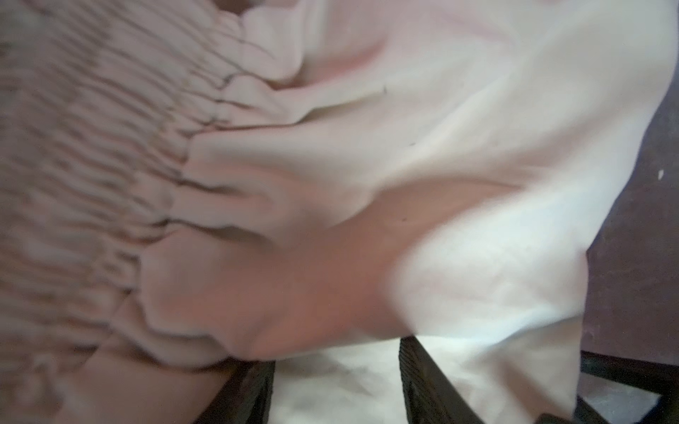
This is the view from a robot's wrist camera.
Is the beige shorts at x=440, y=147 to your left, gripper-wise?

no

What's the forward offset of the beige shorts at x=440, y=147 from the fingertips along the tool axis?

4 centimetres

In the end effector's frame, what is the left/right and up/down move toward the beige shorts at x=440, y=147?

5 centimetres right; 6 centimetres up

